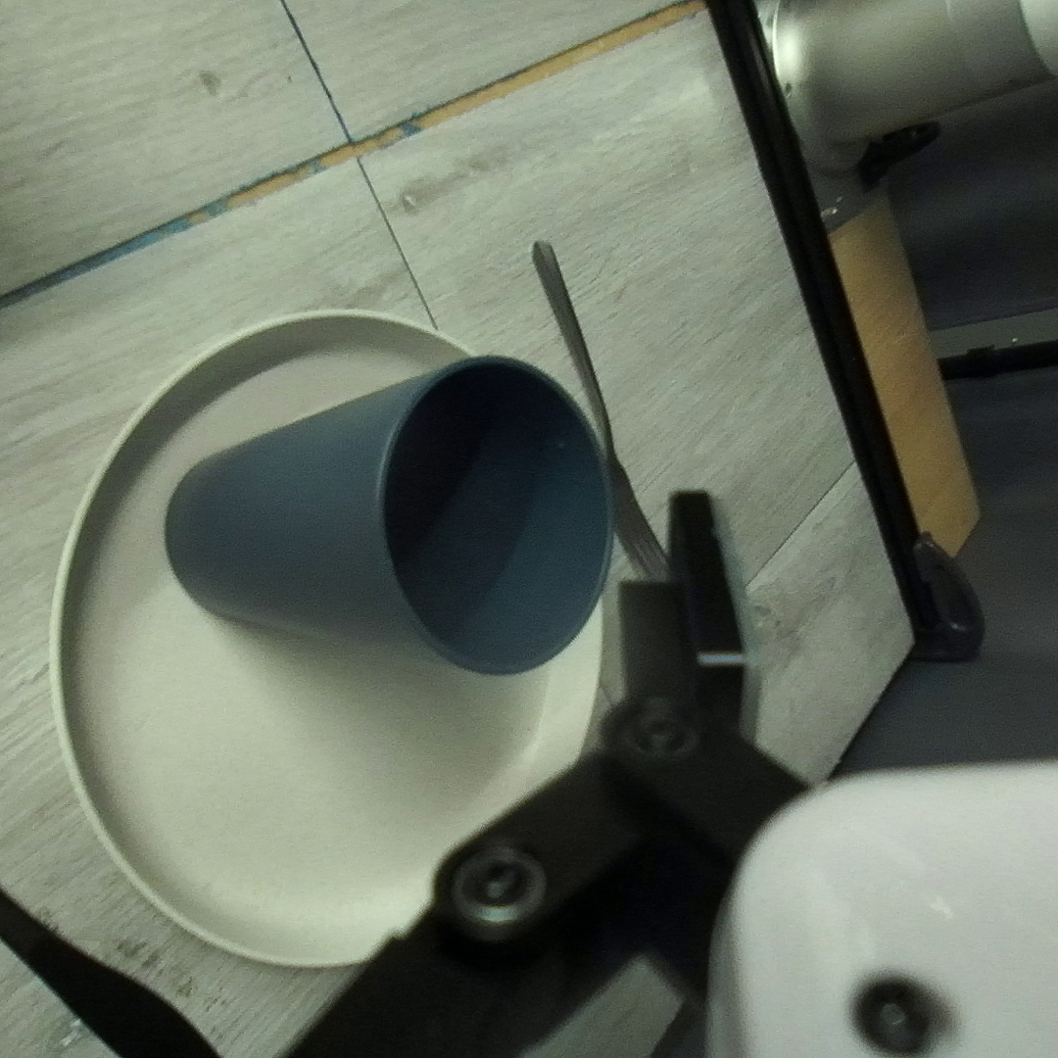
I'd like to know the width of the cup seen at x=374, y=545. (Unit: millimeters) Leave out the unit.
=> 75
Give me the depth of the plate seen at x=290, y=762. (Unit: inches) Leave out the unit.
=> 16.1
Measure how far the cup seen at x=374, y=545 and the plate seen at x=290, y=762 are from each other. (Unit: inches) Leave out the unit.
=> 6.9
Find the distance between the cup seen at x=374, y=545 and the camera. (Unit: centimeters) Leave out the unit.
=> 26.9
